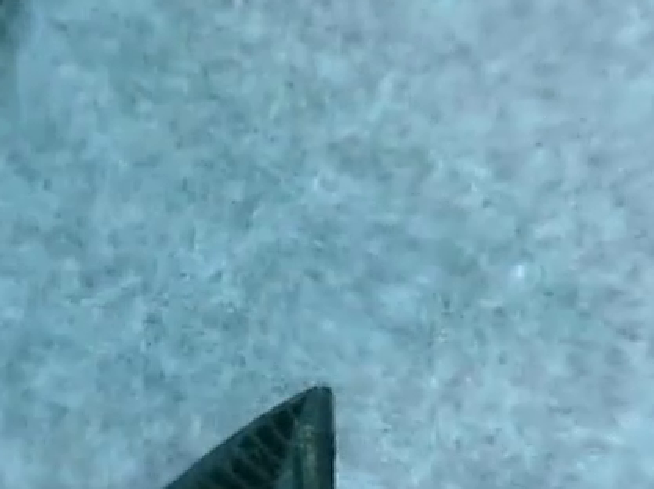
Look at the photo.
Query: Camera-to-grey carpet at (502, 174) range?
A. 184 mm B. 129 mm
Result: B
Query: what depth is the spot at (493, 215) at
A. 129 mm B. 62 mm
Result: A
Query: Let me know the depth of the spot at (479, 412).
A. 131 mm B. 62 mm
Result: A
